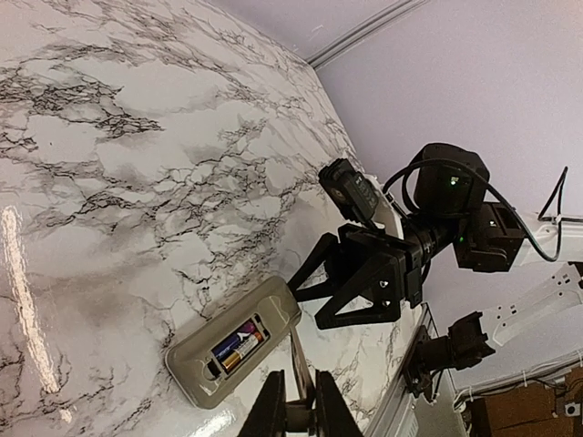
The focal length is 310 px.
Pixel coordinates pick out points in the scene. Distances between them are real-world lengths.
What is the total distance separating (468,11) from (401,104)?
33.6 centimetres

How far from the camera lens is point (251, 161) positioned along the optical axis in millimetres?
352

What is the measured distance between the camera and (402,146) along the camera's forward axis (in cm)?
72.5

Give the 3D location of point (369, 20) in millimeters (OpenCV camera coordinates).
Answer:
(196, -555, 695)

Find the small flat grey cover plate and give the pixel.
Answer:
(301,361)

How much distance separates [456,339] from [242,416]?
0.425 m

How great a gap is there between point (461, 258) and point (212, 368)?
10.74 inches

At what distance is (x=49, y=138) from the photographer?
16.0 centimetres

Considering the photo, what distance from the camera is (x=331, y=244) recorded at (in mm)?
300

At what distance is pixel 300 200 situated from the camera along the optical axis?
40.8 centimetres

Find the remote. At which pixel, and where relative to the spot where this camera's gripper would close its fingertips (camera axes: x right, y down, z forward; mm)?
(206, 370), offset (-60, 41, 86)

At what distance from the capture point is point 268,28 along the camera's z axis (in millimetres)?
609

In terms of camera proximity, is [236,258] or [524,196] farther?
[524,196]

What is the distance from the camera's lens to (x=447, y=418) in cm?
56.1

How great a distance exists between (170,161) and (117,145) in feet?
0.171

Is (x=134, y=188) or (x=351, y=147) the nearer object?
(x=134, y=188)

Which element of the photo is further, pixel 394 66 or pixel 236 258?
pixel 394 66

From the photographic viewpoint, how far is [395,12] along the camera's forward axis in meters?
0.666

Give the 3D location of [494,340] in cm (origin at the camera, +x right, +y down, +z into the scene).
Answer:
(32.8, 19.2, 41.6)
